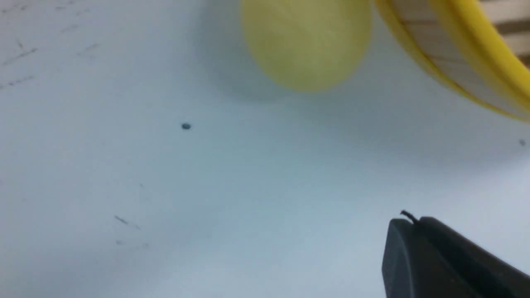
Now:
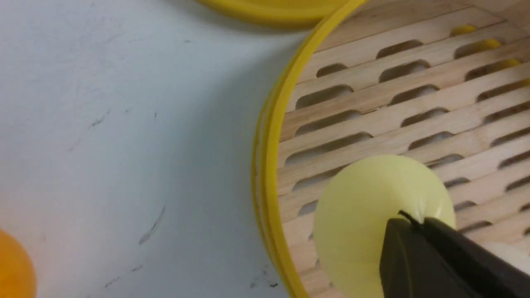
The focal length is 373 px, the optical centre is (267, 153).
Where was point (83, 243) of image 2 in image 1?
out of view
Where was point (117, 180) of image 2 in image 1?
out of view
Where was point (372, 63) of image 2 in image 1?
out of view
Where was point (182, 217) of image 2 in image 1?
out of view
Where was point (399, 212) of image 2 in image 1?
moved
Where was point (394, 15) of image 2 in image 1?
out of view
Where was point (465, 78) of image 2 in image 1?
out of view
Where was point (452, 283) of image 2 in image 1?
on the gripper
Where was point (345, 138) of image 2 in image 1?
out of view
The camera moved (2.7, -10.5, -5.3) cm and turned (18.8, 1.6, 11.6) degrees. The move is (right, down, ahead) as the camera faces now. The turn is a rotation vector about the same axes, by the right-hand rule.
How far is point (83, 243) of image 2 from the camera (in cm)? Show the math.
In image 1: out of view, so can't triangulate
Depth by eye ≈ 22.5 cm
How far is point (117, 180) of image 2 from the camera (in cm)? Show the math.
In image 1: out of view, so can't triangulate
Depth by eye ≈ 23.1 cm
